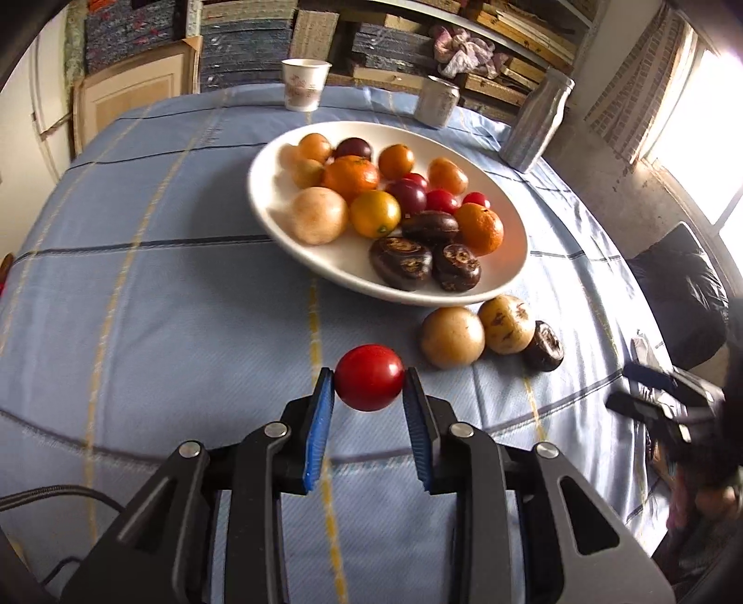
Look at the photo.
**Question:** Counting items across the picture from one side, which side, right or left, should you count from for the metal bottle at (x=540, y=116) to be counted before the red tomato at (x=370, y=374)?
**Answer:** Right

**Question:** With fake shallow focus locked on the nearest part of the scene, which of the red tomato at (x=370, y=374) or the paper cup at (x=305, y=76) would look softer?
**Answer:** The paper cup

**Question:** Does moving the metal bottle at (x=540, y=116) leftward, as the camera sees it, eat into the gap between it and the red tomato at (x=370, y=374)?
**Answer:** Yes

